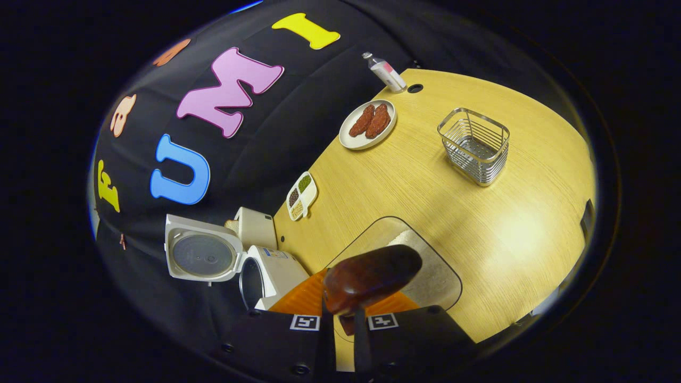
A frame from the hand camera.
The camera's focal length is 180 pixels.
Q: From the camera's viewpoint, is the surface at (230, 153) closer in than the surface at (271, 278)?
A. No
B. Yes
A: A
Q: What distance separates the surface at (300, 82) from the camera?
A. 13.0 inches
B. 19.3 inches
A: B
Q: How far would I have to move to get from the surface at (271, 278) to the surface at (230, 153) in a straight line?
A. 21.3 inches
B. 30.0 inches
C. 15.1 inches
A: A
